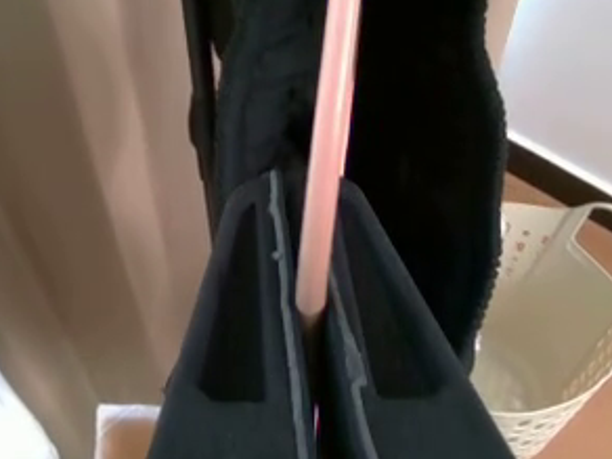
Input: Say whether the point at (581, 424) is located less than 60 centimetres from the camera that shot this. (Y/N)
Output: N
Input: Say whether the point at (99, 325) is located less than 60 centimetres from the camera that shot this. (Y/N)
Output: N
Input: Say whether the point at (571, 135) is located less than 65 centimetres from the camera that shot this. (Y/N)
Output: N
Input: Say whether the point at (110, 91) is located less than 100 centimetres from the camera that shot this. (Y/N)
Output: Y
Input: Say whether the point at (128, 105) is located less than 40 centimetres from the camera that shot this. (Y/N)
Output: N
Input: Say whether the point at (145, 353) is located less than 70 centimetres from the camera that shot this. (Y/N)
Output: N
